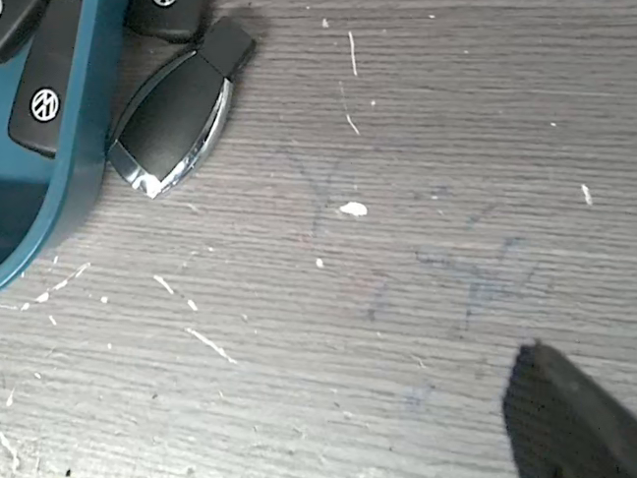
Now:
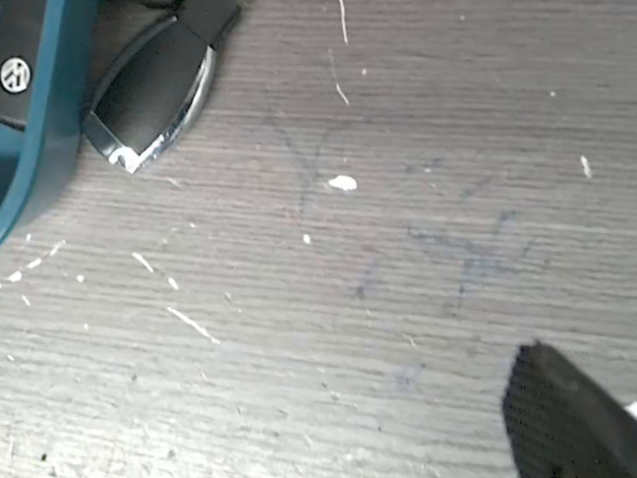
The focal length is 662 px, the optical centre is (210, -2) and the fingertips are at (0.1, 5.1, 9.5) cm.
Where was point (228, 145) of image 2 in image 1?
[244, 172]
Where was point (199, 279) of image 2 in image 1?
[216, 301]
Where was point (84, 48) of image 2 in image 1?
[109, 80]
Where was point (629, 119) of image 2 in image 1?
[628, 149]
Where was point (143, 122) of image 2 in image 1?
[164, 150]
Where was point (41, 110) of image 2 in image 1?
[70, 137]
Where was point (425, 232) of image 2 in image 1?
[432, 257]
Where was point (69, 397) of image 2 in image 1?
[92, 415]
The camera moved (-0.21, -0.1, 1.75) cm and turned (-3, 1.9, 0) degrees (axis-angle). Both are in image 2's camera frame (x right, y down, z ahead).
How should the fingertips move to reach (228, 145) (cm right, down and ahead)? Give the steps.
Match in image 1: (244, 172)
Lens distortion: small, but non-square pixels can throw off triangulation
Estimated depth: about 25.3 cm
Right of the camera: about 0.7 cm
Down from the camera: about 5.2 cm
From the fingertips = (right, down, depth) - fingertips = (0.7, 5.2, 25.3) - (0.1, 5.1, 9.5) = (0.6, 0.1, 15.8) cm
If I closed now, would that point be between the fingertips? no
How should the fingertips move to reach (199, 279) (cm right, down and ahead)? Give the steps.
Match in image 1: (216, 301)
Lens distortion: small, but non-square pixels can throw off triangulation
Estimated depth: about 24.6 cm
Right of the camera: about -0.4 cm
Down from the camera: about 9.8 cm
From the fingertips = (right, down, depth) - fingertips = (-0.4, 9.8, 24.6) - (0.1, 5.1, 9.5) = (-0.5, 4.7, 15.1) cm
If I closed now, would that point be between the fingertips? no
